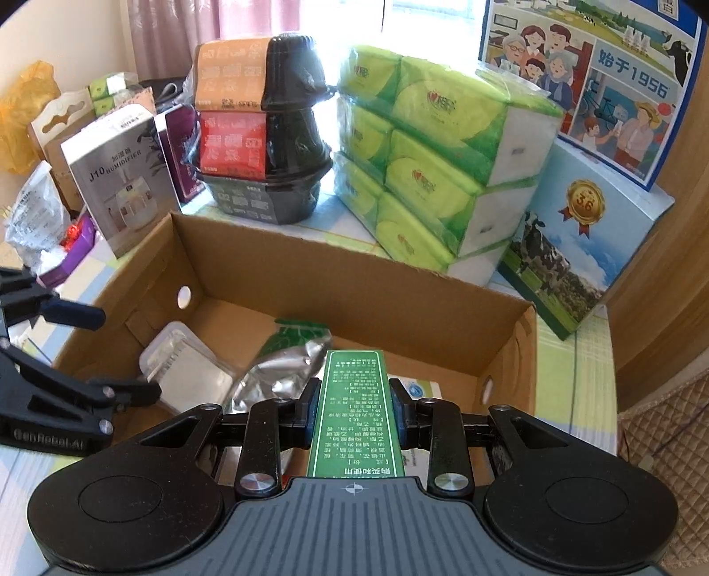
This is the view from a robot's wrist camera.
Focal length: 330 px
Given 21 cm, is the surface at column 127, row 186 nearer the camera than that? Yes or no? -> No
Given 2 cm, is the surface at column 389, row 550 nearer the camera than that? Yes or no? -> No
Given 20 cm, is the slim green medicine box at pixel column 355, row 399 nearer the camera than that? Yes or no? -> Yes
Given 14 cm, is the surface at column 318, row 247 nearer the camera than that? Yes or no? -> No
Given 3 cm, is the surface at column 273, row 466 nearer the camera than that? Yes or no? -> No
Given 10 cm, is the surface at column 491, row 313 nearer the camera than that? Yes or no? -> No
